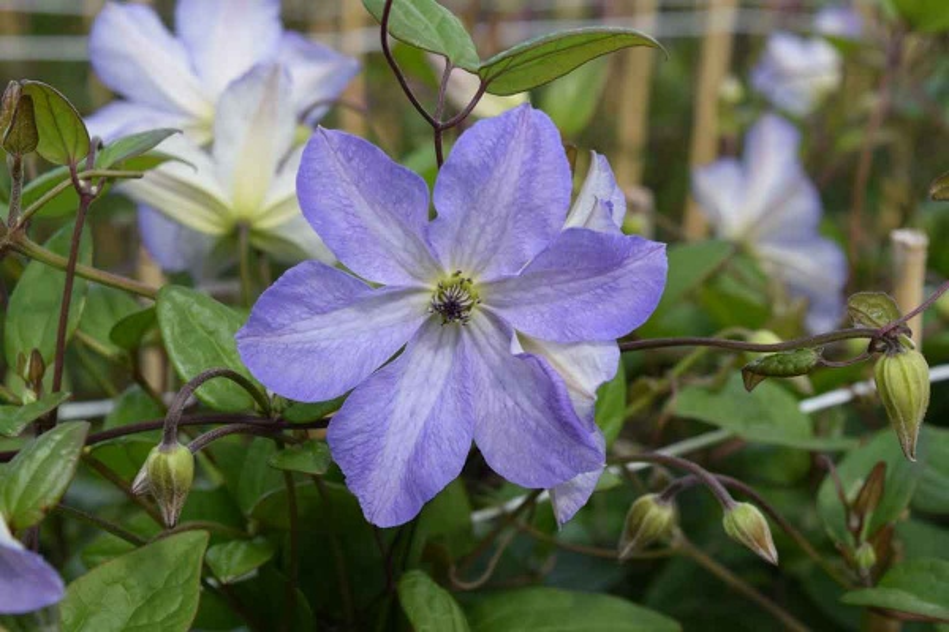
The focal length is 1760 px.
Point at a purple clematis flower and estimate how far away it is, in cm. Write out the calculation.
Location: (449, 312)
Opposite edges: (336, 460), (567, 163)
Apparent size = √((567 − 336)² + (460 − 163)²) = 376 px
Real size ≈ 11.6 cm
Distance from the camera = focal length × real size / apparent size = 1760 × 11.6 / 376 = 54.3 cm
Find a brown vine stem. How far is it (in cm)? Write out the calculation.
Location: (68, 294)
Opposite edges: (46, 430), (90, 149)
Apparent size = √((90 − 46)² + (430 − 149)²) = 284 px
Real size ≈ 9.3 cm
Distance from the camera = focal length × real size / apparent size = 1760 × 9.3 / 284 = 57.6 cm
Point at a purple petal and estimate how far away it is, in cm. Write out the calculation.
Location: (407, 427)
Opposite edges: (369, 520), (449, 326)
Apparent size = √((449 − 369)² + (520 − 326)²) = 210 px
Real size ≈ 6.5 cm
Distance from the camera = focal length × real size / apparent size = 1760 × 6.5 / 210 = 54.5 cm
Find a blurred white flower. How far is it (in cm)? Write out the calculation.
Location: (777, 217)
Opposite edges: (745, 138), (835, 324)
Apparent size = √((835 − 745)² + (324 − 138)²) = 207 px
Real size ≈ 12.0 cm
Distance from the camera = focal length × real size / apparent size = 1760 × 12.0 / 207 = 102.0 cm
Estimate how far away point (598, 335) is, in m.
0.540
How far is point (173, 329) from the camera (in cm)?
57.6
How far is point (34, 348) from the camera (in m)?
0.614
